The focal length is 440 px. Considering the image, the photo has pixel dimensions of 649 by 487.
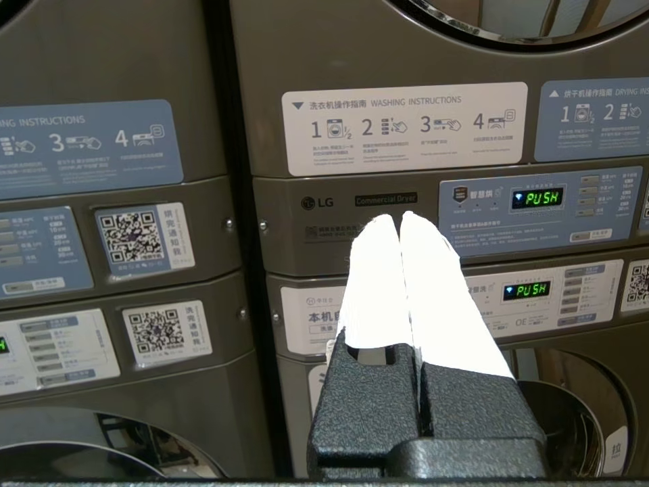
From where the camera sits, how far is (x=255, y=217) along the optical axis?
59.4 centimetres

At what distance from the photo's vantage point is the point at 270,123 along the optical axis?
50.6 cm

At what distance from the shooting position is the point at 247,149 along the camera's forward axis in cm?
55.6

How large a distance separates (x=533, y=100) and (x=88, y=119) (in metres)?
0.50

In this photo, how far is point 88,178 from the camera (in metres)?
0.52

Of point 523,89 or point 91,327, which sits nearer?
point 523,89

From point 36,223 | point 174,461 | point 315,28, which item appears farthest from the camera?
point 174,461

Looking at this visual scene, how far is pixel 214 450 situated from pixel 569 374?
0.58 m

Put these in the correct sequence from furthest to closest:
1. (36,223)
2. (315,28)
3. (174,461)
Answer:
(174,461) → (36,223) → (315,28)

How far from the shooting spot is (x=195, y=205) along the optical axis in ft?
1.80

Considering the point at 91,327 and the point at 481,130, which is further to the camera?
the point at 91,327

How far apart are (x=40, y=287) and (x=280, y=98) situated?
0.36 metres

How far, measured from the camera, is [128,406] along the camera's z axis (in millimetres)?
635

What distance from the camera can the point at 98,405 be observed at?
0.62 metres

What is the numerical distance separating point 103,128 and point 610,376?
822 mm

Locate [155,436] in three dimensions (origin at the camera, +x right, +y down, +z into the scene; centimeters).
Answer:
(-24.8, 28.4, 66.4)

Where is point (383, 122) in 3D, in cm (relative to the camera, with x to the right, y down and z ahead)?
(6.8, -13.8, 50.0)

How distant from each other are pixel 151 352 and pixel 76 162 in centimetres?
26.2

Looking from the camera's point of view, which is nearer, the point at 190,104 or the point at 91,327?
the point at 190,104

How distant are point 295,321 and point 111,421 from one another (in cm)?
30.0

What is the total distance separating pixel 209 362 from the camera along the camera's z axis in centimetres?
63.4

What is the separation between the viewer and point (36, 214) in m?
0.52

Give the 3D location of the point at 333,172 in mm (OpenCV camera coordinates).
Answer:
(12, -84, 521)
